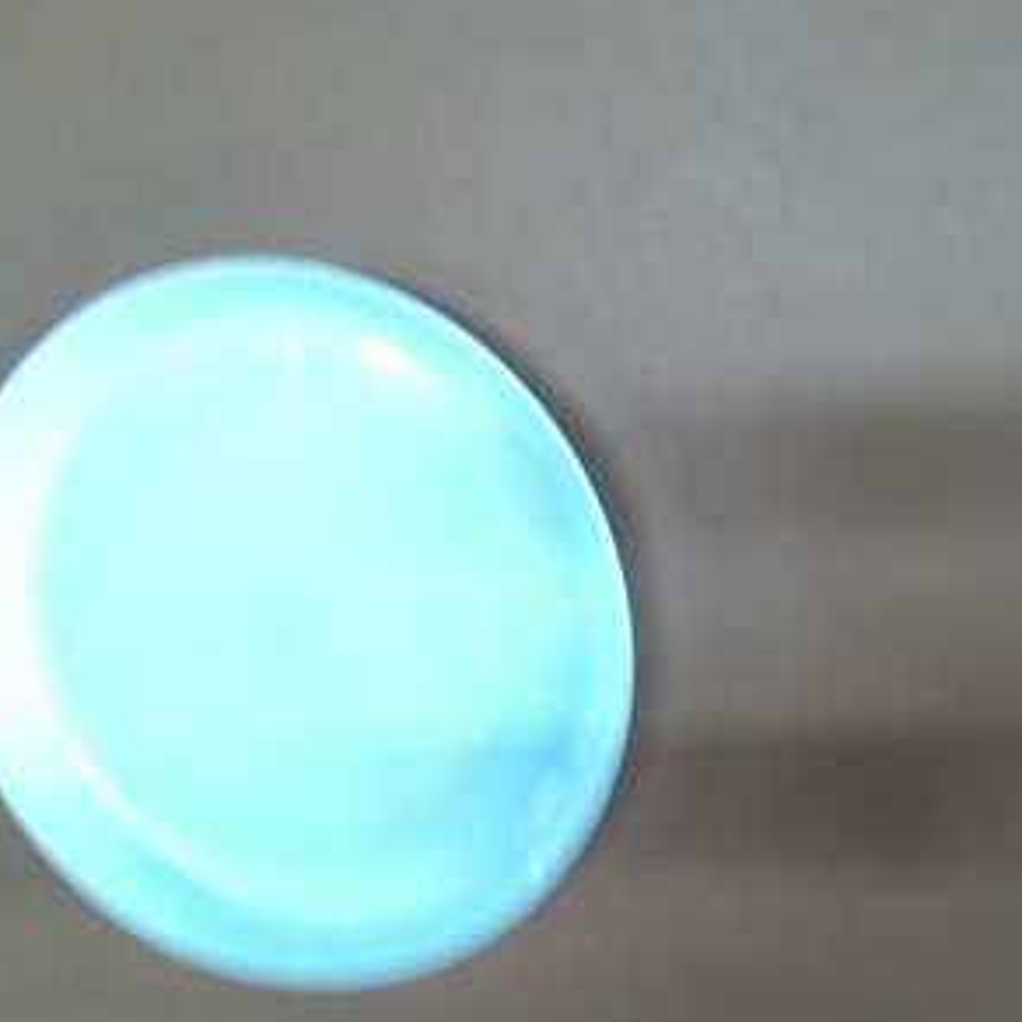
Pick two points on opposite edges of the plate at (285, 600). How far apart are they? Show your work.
Physical size ≈ 19.1 cm
Edge pixels: (287, 260), (287, 985)
Size in the image = 985 - 260 = 725 px
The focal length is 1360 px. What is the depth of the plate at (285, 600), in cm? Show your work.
Depth = focal length × physical size / size in the image = 1360 × 19.1 / 725 = 35.8 cm
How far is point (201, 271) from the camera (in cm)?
32.9
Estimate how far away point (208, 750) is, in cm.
36.7
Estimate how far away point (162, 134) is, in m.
0.337
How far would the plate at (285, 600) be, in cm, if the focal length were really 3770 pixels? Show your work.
Depth = focal length × physical size / size in the image = 3770 × 19.1 / 725 = 99.3 cm
